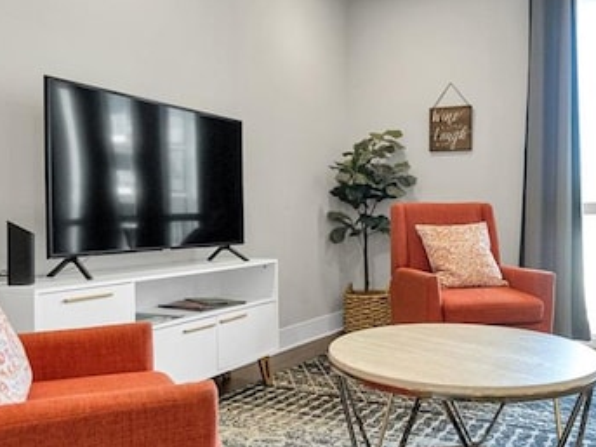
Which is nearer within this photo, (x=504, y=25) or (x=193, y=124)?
(x=193, y=124)

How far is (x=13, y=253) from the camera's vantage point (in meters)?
2.03

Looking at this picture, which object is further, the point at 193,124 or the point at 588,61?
the point at 588,61

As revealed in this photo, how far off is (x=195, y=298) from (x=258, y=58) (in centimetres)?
156

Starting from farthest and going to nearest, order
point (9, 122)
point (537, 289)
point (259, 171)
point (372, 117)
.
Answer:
point (372, 117)
point (259, 171)
point (537, 289)
point (9, 122)

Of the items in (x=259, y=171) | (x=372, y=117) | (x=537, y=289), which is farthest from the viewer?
(x=372, y=117)

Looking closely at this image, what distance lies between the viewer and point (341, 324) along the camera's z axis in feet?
14.4

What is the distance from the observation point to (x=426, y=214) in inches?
133

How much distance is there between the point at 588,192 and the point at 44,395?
344 centimetres

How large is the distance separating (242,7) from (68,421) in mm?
2991

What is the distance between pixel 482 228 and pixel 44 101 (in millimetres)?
2301

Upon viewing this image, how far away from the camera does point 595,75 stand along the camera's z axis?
3672mm

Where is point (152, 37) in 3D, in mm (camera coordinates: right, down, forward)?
(-703, -909, 2920)

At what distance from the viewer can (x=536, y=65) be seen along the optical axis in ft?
12.1

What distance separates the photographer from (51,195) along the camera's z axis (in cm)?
222

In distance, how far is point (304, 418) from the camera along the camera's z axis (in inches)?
96.2

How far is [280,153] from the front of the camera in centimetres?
383

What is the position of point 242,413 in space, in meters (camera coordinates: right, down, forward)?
(-0.23, 0.82, 2.54)

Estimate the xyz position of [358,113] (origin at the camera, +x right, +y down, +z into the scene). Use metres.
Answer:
(0.49, -0.86, 4.55)

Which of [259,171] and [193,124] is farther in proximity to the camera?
[259,171]

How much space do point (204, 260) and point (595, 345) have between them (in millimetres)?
2551

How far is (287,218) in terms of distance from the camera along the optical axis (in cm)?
388

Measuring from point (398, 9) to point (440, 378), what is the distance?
11.7 feet
